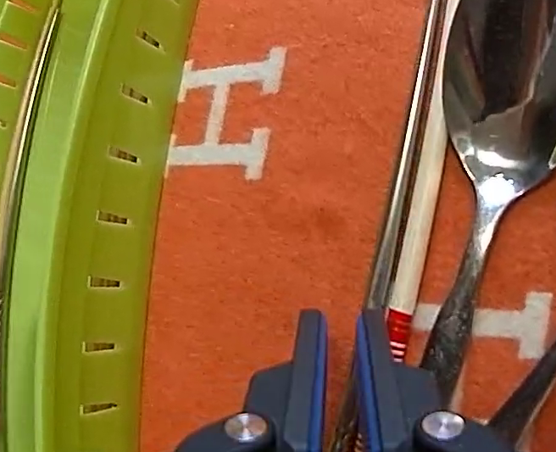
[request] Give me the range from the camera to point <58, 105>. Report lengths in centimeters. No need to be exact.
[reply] 22 cm
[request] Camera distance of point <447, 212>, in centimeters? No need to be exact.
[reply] 13 cm
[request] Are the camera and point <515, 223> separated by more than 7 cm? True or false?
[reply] true
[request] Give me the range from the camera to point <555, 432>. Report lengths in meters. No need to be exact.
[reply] 0.11 m
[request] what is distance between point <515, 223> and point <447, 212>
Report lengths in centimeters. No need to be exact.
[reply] 2 cm
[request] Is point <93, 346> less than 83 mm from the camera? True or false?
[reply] false
